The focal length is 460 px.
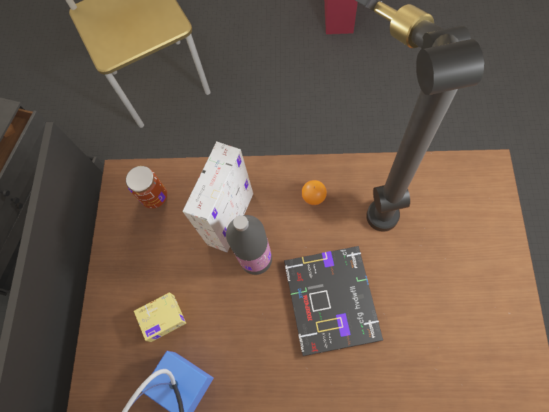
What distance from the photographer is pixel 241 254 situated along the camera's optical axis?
102.7 centimetres

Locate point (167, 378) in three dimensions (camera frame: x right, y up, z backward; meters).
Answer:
(-0.249, -0.403, -1.064)

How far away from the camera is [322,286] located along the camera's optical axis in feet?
3.865

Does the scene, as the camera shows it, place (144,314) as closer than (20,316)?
No

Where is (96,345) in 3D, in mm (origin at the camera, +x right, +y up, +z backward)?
(-463, -361, -1184)

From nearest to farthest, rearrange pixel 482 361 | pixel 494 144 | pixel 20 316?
pixel 20 316, pixel 482 361, pixel 494 144

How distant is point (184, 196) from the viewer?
131.8cm

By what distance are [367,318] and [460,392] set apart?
0.271 meters

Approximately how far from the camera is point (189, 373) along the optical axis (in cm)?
106.6

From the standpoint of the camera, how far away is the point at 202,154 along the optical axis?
2.241 m

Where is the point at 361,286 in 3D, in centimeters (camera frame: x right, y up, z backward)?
(22.5, -20.7, -117.1)

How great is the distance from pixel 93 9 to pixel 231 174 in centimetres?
143.0

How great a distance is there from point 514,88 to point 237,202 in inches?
69.77

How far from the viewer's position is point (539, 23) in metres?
2.387

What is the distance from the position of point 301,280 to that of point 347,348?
0.665ft

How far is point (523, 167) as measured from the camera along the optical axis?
2106 mm

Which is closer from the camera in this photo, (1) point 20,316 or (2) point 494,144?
(1) point 20,316

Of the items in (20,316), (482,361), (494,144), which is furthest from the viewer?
(494,144)

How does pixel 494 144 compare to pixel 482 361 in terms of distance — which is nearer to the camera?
pixel 482 361

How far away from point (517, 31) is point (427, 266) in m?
1.810

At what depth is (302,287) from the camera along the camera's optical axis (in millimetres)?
1181

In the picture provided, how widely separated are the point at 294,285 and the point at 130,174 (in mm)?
522

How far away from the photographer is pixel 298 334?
44.88 inches
